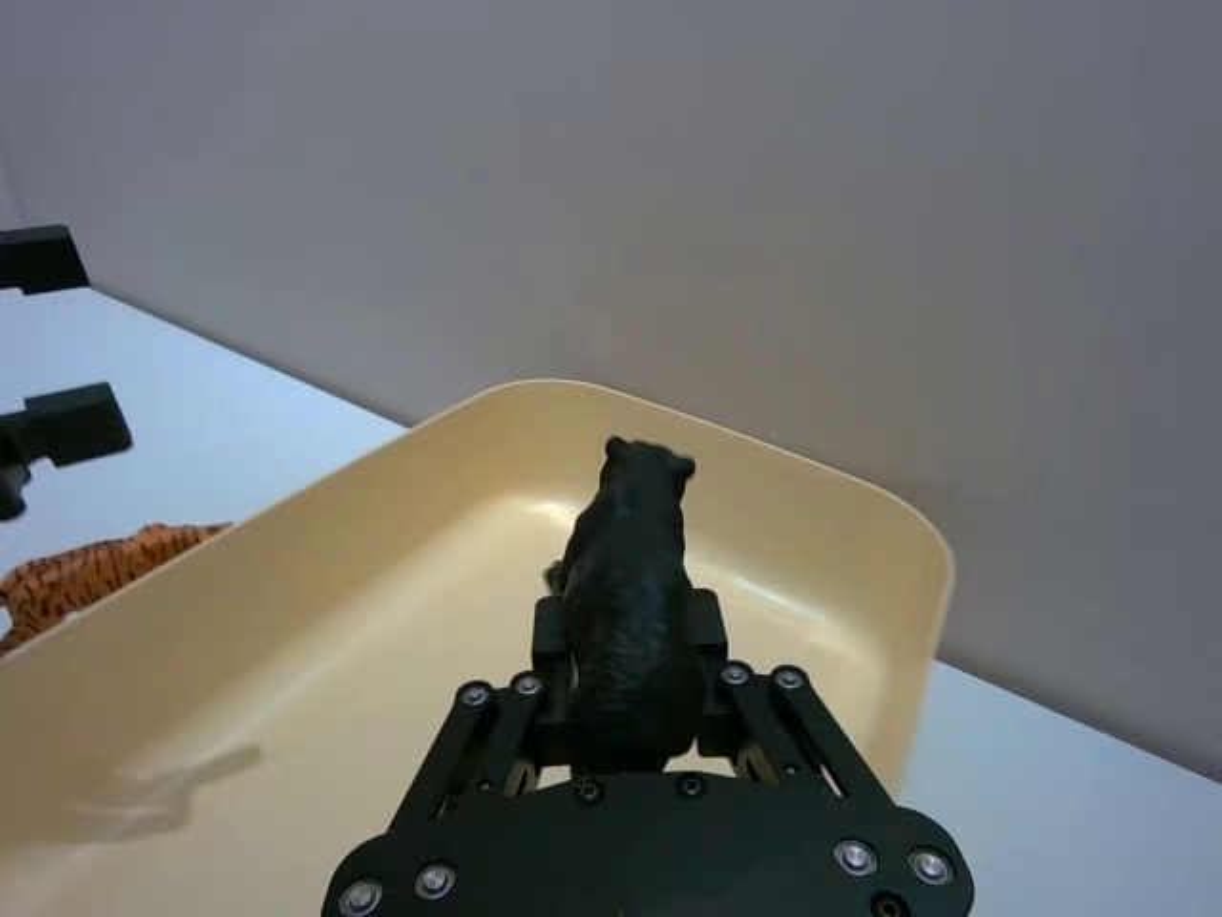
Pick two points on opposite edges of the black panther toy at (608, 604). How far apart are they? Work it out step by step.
Physical size ≈ 2.6 cm
Edge pixels: (563, 607), (687, 601)
Apparent size = √((687 - 563)² + (607 - 601)²) = 124 px
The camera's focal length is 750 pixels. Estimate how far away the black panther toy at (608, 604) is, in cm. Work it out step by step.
Distance from the camera = focal length × physical size / apparent size = 750 × 2.6 / 124 = 15.7 cm
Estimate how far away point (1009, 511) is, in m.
0.338
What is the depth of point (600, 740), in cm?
13.9
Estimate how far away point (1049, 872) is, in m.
0.292
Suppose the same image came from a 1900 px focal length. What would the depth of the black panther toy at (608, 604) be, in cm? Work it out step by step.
Distance from the camera = focal length × physical size / apparent size = 1900 × 2.6 / 124 = 39.8 cm
